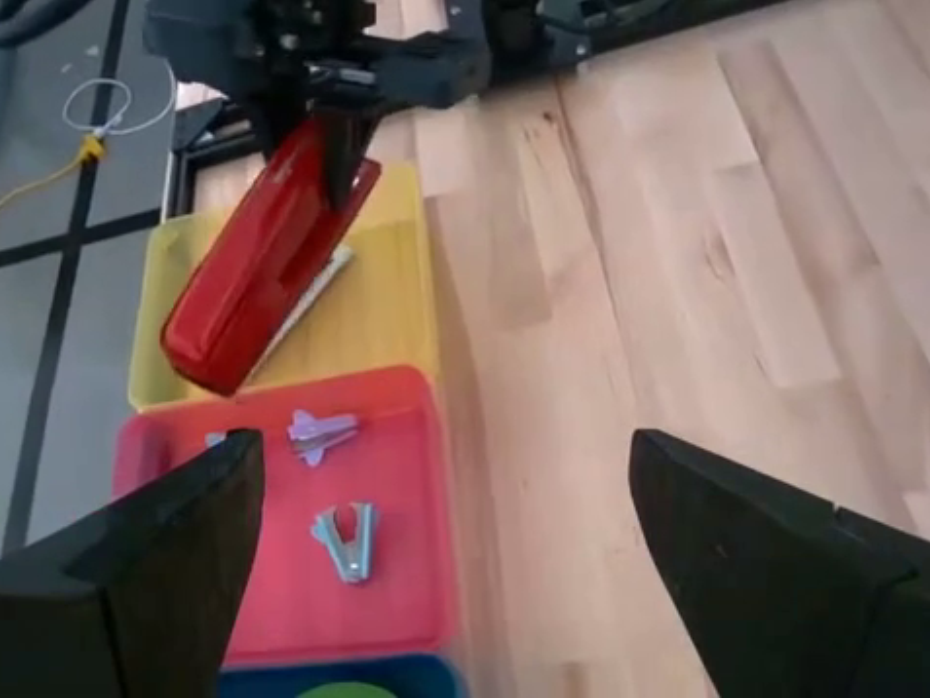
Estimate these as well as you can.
closer to camera (the yellow bin vs the red stapler) = The red stapler
the red stapler len = 13.1 centimeters
breadth of the red stapler = 5.5 centimeters
est. distance the yellow bin at (363,330) to the red stapler at (260,268) = 22.4 centimeters
